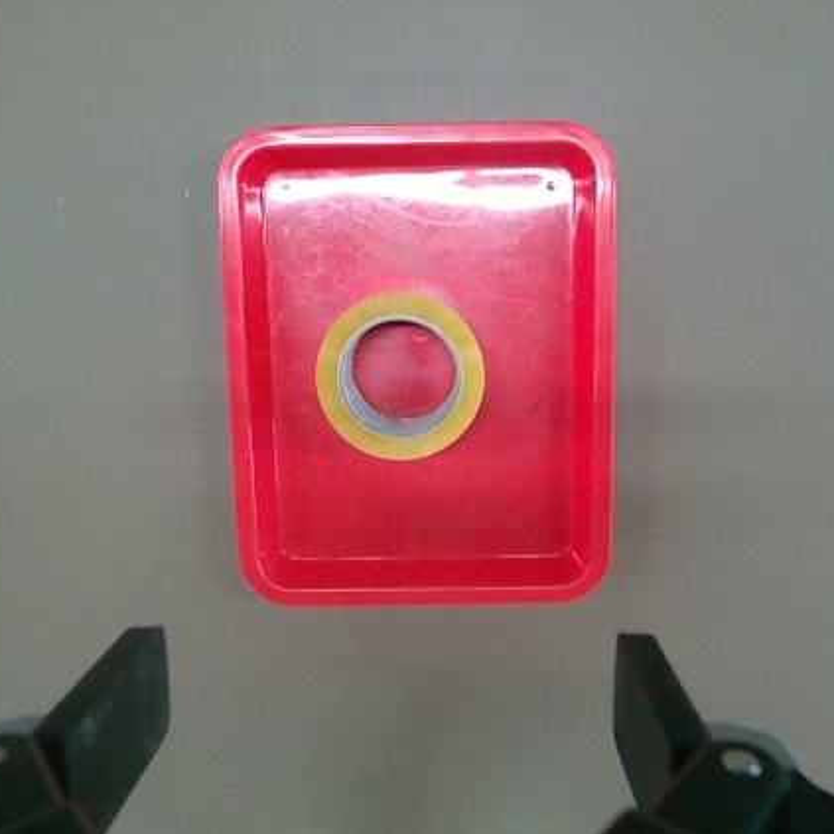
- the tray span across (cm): 26.2
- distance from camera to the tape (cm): 50.0
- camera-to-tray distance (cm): 56.3
